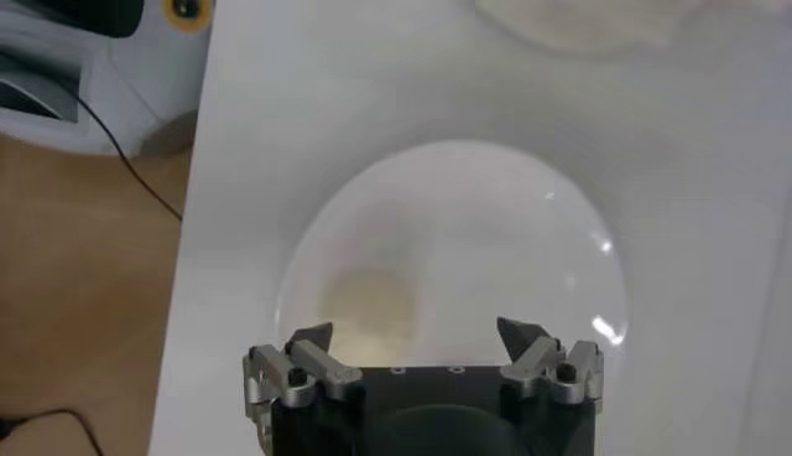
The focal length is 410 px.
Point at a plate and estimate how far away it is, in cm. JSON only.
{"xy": [495, 237], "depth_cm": 36.6}
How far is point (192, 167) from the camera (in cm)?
32.2
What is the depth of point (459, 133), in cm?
36.2
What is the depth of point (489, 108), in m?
0.365
